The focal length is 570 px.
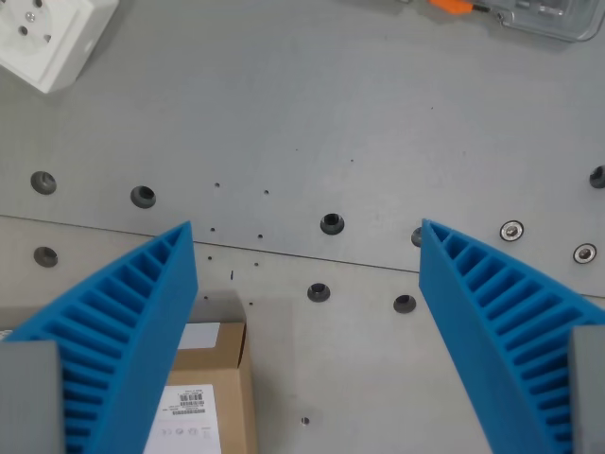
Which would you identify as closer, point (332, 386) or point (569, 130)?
point (569, 130)

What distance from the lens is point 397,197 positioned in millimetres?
418

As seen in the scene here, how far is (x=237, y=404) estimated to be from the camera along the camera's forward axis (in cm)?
41.9

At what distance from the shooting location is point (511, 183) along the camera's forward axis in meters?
0.414

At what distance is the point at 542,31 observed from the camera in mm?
357

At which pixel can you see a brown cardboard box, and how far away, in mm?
[217,388], 413 mm

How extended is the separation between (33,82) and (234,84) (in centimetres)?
12.1

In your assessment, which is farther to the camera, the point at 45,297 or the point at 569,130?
the point at 45,297

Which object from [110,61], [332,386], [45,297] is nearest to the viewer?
[110,61]

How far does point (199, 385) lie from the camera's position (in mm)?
412

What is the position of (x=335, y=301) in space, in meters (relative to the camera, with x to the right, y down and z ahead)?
(0.025, 0.049, 0.455)

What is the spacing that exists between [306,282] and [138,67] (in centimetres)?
19.6

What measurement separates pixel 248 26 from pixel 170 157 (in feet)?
0.341

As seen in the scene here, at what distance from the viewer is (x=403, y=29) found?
0.368 m

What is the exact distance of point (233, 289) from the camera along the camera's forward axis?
450 millimetres

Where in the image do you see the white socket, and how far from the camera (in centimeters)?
[52, 36], 32.1 centimeters

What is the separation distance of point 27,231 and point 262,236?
0.564 ft

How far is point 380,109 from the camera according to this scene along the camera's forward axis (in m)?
0.390

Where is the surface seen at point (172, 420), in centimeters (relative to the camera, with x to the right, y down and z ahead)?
(-9.7, 13.3, 42.5)
